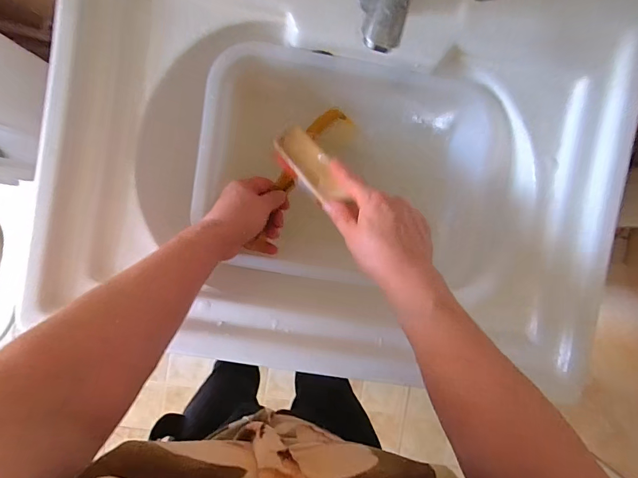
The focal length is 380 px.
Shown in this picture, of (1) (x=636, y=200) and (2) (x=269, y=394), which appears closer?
(1) (x=636, y=200)

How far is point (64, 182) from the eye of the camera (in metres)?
0.357

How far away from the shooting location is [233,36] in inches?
15.52

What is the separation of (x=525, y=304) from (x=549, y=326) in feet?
0.110

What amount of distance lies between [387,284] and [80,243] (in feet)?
0.976

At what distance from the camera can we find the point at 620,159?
410 millimetres

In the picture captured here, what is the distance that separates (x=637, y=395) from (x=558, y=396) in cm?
50.0

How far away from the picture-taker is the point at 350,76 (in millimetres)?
449

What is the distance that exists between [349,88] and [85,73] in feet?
0.915

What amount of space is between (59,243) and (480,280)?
17.93 inches

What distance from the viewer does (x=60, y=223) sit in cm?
36.1

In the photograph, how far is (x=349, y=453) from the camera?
23.9cm

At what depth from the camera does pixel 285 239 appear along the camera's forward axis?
45.8 cm

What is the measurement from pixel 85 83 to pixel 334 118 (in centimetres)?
26.9

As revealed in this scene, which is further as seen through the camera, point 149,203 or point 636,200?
point 636,200

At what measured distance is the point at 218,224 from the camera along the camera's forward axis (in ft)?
1.175

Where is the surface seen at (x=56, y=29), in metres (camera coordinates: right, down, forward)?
(-0.238, -0.190, 0.345)

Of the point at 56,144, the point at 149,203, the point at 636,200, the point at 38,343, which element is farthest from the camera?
the point at 636,200

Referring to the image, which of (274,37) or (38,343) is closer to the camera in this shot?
(38,343)

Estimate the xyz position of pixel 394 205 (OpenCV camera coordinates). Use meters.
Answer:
(0.072, -0.032, 0.361)

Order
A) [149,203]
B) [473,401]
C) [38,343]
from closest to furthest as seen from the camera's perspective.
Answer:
[38,343] → [473,401] → [149,203]

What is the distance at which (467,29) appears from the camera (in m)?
0.407

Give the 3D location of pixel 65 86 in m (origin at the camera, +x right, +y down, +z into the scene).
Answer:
(-0.233, -0.140, 0.350)
